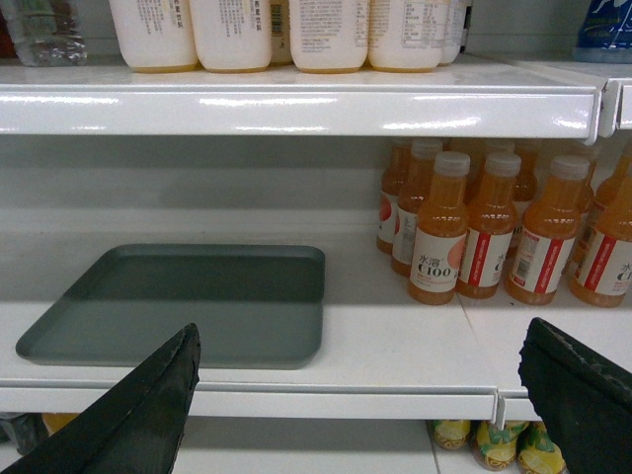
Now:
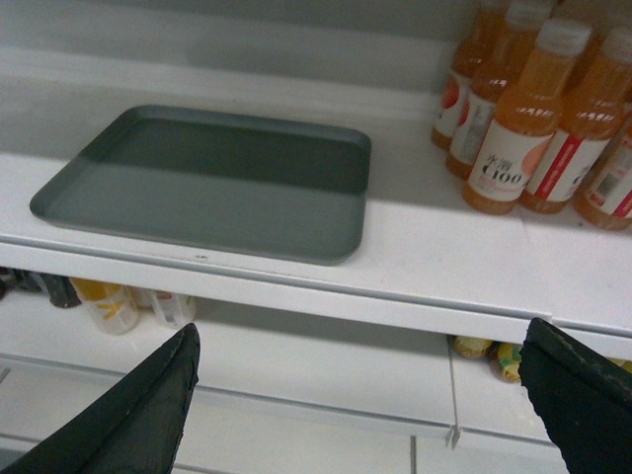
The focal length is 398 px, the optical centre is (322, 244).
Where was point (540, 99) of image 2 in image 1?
[448, 209]
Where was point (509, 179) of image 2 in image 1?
[440, 273]
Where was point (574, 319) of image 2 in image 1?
[517, 389]
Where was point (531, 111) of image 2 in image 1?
[444, 218]
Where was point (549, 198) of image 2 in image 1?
[480, 285]
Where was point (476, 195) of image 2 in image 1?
[418, 289]
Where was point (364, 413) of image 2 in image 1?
out of view
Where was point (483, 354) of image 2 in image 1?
[463, 442]
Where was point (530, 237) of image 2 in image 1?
[471, 320]
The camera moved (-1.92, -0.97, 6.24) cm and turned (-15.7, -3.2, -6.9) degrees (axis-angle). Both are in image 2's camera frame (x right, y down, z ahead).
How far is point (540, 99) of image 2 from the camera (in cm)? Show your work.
Match in image 1: (448, 209)
Lens distortion: small
With the camera's turn undone = (448, 209) rotated by (15.7, 3.2, 6.9) degrees = (492, 110)
Disparity in x = 492 - 540 = -48 px
Pixels from centre = 492 - 322 = 170 px
Depth = (focal length × move right - pixels from centre × move ahead) / disparity = (398 × (-1.92) - 170 × 6.24) / (-48) = (-764.16 - 1060.8) / (-48) = -1824.96 / (-48) = 38.0 cm
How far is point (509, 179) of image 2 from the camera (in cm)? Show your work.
Match in image 1: (440, 273)
Lens distortion: small
With the camera's turn undone = (440, 273) rotated by (15.7, 3.2, 6.9) degrees = (469, 179)
Disparity in x = 469 - 509 = -40 px
Pixels from centre = 469 - 322 = 147 px
Depth = (focal length × move right - pixels from centre × move ahead) / disparity = (398 × (-1.92) - 147 × 6.24) / (-40) = (-764.16 - 917.28) / (-40) = -1681.44 / (-40) = 42.0 cm
